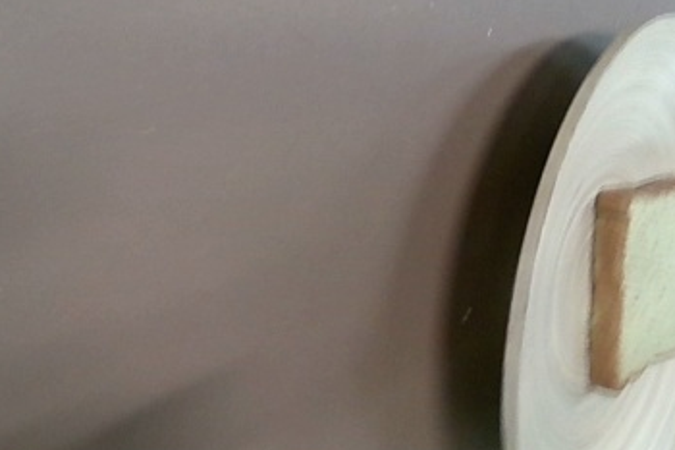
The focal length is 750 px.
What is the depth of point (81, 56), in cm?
18.1
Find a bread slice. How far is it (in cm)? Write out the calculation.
Location: (666, 230)
Edge pixels: (659, 360), (668, 179)
Size in pixels = √((668 − 659)² + (360 − 179)²) = 181 px
True size ≈ 9.7 cm
Depth = focal length × true size / size in pixels = 750 × 9.7 / 181 = 40.2 cm
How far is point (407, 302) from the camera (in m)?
0.296
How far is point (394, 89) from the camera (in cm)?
27.4
